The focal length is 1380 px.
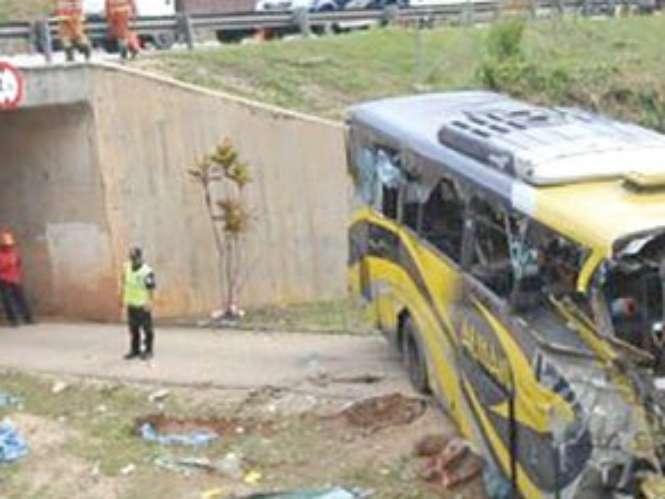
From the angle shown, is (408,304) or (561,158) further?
(408,304)

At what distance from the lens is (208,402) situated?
1491 centimetres

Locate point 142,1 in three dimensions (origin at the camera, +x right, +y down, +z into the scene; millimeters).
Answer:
(-4240, -5575, 31798)

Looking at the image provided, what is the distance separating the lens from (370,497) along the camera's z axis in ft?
37.6

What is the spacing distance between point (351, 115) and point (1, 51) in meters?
10.4

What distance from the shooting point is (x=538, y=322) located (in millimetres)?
9887

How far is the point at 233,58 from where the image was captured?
2380 cm

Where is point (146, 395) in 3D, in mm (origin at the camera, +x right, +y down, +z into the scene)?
(-2045, 1620, 15509)

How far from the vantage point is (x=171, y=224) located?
2117 cm

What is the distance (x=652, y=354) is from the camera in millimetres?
9502

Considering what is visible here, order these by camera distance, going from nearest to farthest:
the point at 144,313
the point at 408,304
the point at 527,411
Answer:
the point at 527,411, the point at 408,304, the point at 144,313

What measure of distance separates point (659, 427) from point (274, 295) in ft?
44.2

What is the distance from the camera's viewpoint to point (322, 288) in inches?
854

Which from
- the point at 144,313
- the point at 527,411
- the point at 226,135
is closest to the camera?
the point at 527,411

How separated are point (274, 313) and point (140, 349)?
3.64m

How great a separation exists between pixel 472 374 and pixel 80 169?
37.7 feet

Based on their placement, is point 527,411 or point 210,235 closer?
point 527,411

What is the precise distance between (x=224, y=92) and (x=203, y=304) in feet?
11.1

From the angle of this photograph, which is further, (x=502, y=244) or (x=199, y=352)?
(x=199, y=352)

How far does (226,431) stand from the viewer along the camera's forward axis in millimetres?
14079

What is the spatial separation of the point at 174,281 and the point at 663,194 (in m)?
12.8

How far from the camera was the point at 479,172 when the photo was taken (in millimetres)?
10987

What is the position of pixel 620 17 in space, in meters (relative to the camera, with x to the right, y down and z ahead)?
(6.47, -5.24, 30.70)
